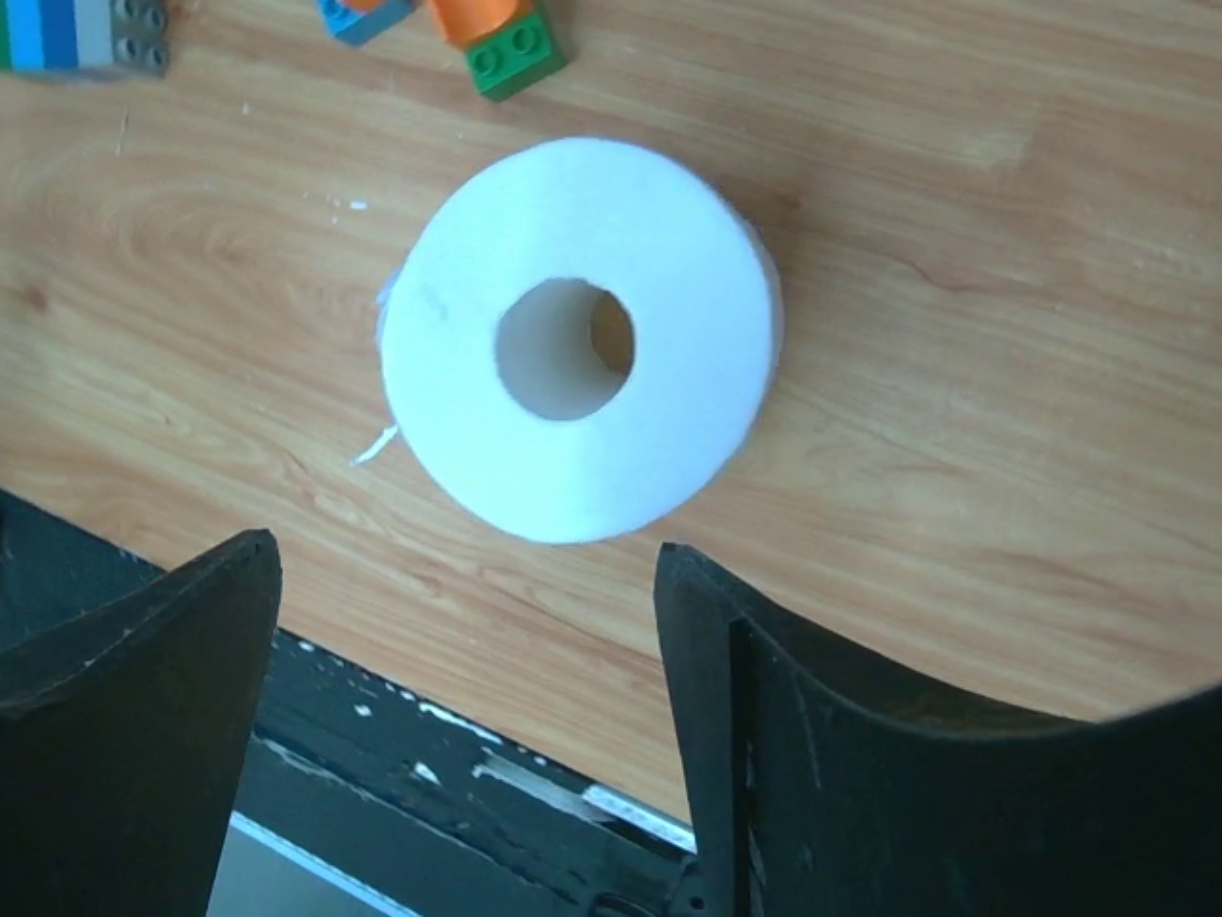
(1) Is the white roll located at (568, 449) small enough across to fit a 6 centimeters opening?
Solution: no
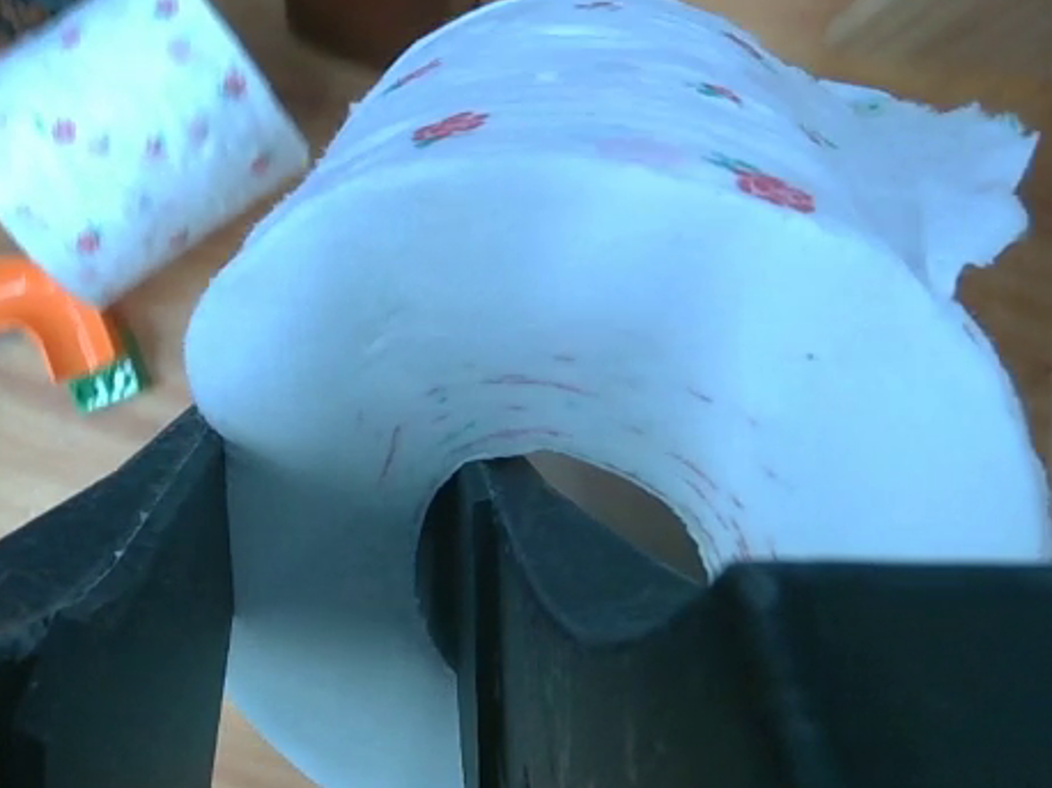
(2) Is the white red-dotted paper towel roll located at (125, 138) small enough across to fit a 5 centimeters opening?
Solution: no
